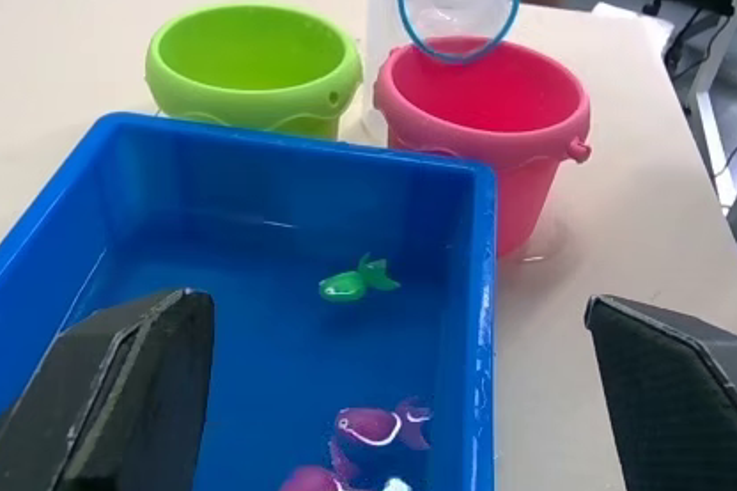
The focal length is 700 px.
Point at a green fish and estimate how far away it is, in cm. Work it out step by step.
Location: (348, 288)
Edges: (330, 301), (387, 268)
Apparent size = √((387 - 330)² + (301 - 268)²) = 66 px
Physical size ≈ 3.3 cm
Distance from the camera = focal length · physical size / apparent size = 700 · 3.3 / 66 = 35.0 cm
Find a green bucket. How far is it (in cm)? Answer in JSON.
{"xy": [273, 68], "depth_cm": 41.5}
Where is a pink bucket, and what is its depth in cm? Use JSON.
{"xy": [509, 110], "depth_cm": 40.3}
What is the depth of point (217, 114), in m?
0.335
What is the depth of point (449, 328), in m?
0.300
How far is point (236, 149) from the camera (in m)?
0.330
